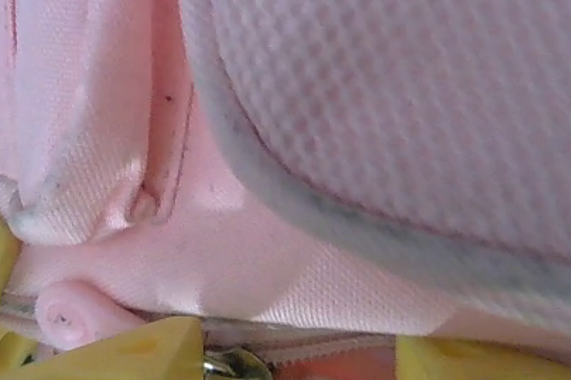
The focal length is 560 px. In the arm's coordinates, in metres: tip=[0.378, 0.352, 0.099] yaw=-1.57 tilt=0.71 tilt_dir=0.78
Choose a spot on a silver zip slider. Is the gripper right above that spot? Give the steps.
Silver zip slider: pixel (235, 376)
Where the gripper would land: (300, 345)
Offset right in the image ≈ -0.008 m
Offset up in the image ≈ -0.005 m
Image right, in the arm's axes = (cos(yaw), sin(yaw)) = (cos(-1.57), sin(-1.57)) = (0.001, -1.000)
Image up, in the arm's axes = (-sin(yaw), cos(yaw)) = (1.000, 0.001)
Move = offset right · image right + offset up · image up = -0.008 · (0.001, -1.000) + (-0.005) · (1.000, 0.001) = (-0.005, 0.008) m
Target = tip + move = (0.378, 0.352) + (-0.005, 0.008) = (0.373, 0.360) m
Length of the move = √((-0.005)² + 0.008²) = 0.009 m
Lined up (within 0.02 m)? 0.009 < 0.02, so yes
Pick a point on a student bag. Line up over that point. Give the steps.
Student bag: pixel (451, 20)
Where the gripper would land: (300, 345)
Offset right in the image ≈ 0.031 m
Offset up in the image ≈ 0.047 m
Image right, in the arm's axes = (cos(yaw), sin(yaw)) = (cos(-1.57), sin(-1.57)) = (0.001, -1.000)
Image up, in the arm's axes = (-sin(yaw), cos(yaw)) = (1.000, 0.001)
Move = offset right · image right + offset up · image up = 0.031 · (0.001, -1.000) + 0.047 · (1.000, 0.001) = (0.047, -0.031) m
Target = tip + move = (0.378, 0.352) + (0.047, -0.031) = (0.425, 0.321) m
Length of the move = √(0.047² + (-0.031)²) = 0.056 m
Lined up already (within 0.02 m)? 0.056 ≥ 0.02, so no
